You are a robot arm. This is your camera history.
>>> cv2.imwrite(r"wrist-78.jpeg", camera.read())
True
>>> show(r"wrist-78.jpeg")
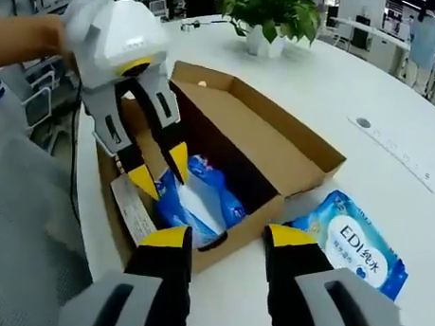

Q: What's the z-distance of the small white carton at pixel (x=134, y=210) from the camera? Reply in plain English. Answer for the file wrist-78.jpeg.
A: Somewhere near 19.9 cm.
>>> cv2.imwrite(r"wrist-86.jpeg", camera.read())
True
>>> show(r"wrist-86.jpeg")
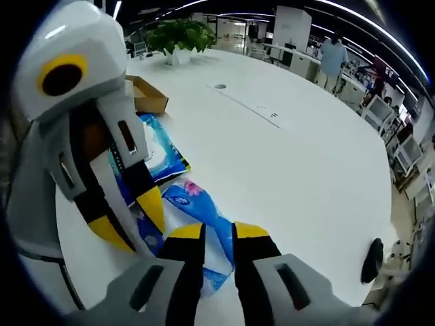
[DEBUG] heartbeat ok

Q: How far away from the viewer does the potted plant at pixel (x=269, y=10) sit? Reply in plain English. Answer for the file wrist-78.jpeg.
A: Around 46.1 cm.
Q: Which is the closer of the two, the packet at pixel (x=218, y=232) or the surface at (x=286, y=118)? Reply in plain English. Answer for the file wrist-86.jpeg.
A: The packet at pixel (x=218, y=232) is closer to the camera.
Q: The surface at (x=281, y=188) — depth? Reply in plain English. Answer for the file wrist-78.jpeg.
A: 18.8 cm or so.
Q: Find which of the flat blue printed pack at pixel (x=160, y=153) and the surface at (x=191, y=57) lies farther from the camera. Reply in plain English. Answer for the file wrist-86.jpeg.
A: Farther: the surface at (x=191, y=57)
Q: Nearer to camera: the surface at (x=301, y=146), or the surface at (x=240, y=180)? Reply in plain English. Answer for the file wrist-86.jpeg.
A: The nearer one is the surface at (x=240, y=180).
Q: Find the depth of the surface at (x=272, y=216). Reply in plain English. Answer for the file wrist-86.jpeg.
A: Roughly 18.7 cm.
